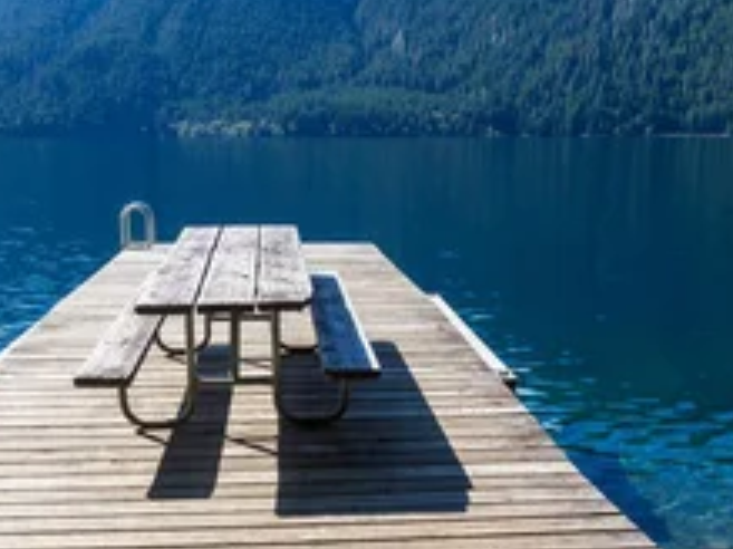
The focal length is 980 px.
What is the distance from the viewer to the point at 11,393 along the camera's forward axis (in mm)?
9670

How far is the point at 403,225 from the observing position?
147 feet

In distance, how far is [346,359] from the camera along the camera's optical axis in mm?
8026

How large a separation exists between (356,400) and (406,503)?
2.72 metres

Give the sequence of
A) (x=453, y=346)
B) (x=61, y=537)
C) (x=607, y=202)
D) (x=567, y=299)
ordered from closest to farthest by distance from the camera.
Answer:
1. (x=61, y=537)
2. (x=453, y=346)
3. (x=567, y=299)
4. (x=607, y=202)

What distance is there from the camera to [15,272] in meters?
32.8

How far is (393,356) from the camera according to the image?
11.1 meters

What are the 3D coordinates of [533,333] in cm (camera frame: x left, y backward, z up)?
(-380, -2283, -140)

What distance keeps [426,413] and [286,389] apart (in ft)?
4.98

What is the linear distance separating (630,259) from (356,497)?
1144 inches

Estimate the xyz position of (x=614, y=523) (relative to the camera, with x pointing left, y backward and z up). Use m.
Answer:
(-1.59, -6.33, -1.62)

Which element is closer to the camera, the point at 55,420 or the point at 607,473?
the point at 55,420

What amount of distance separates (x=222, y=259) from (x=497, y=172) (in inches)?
2860

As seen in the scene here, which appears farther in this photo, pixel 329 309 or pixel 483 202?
pixel 483 202

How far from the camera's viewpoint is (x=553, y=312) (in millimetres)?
25278

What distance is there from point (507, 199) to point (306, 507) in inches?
2027

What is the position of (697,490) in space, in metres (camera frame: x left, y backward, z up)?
(-4.31, -12.93, -2.85)

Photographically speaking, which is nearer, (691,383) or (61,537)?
(61,537)

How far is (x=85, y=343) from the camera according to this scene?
11925 mm

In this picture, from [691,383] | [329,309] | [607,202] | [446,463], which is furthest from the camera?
[607,202]

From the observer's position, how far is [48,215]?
51.6 meters

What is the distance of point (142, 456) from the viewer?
25.4 ft

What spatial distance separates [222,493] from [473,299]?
67.8ft
